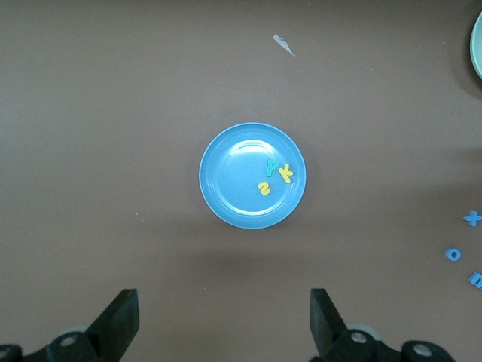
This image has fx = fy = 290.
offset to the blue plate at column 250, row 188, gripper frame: 23 mm to the right; 20 mm up; 398 mm forward
